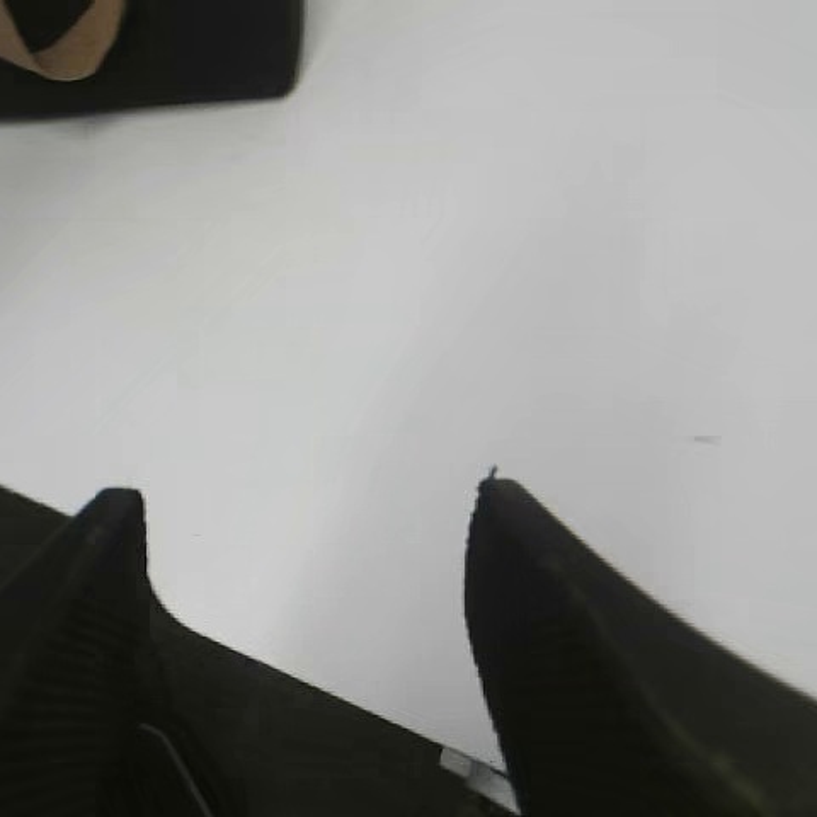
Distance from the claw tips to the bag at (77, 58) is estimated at 0.386 m.
